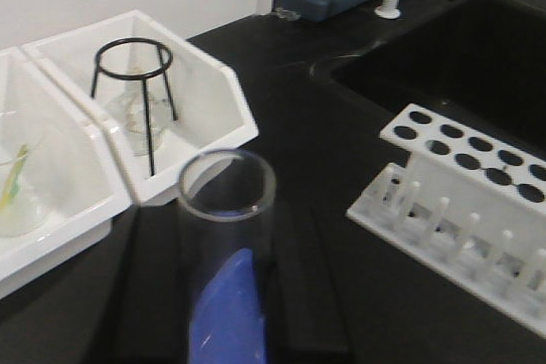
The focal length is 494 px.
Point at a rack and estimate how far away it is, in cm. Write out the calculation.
Pixel: (468, 184)
Edge pixels: (445, 276), (522, 151)
Size in pixels = sqrt((522 - 445)^2 + (276 - 151)^2) = 147 px
Physical size: about 14.0 cm
Distance = focal length * physical size / size in pixels = 494 * 14.0 / 147 = 47.0 cm
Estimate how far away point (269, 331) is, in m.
0.091
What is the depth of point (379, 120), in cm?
66.1
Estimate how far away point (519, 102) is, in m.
0.997
